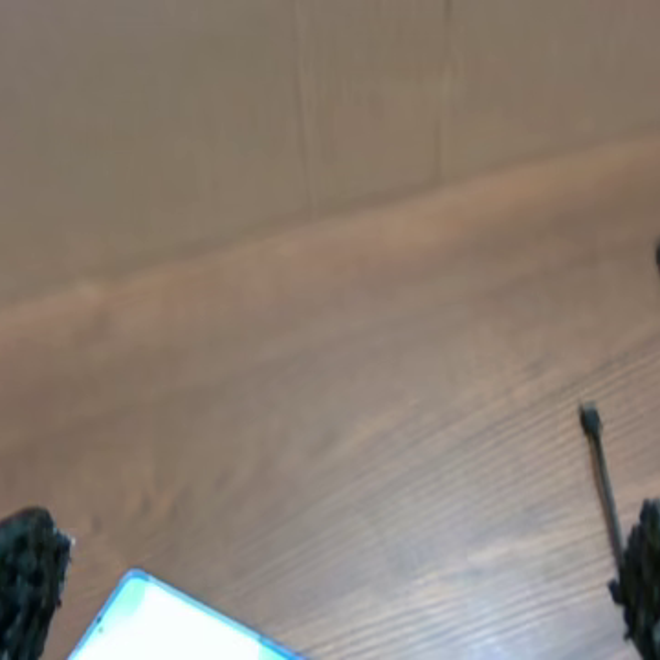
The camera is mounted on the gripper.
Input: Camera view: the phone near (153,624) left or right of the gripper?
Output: Should be left.
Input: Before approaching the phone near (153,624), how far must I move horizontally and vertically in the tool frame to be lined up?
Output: You'd move 12.2 centimeters left and 25.1 centimeters down.
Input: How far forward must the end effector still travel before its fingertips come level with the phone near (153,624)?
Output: Estimated 17.7 centimeters.
